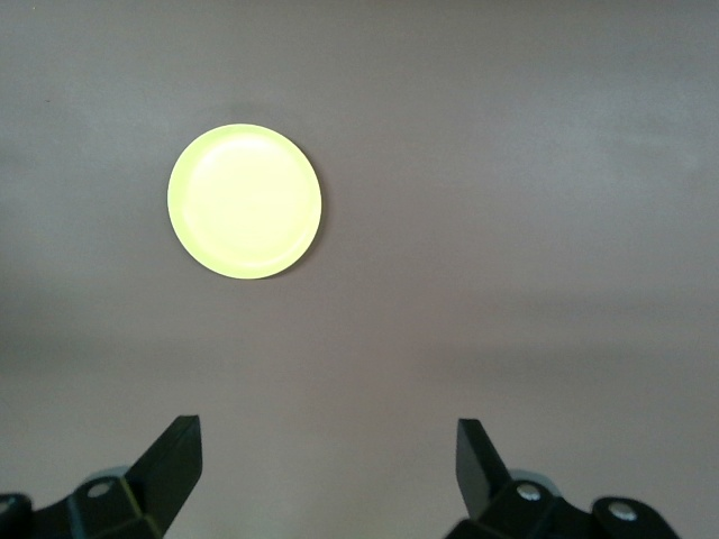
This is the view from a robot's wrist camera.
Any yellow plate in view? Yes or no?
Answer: yes
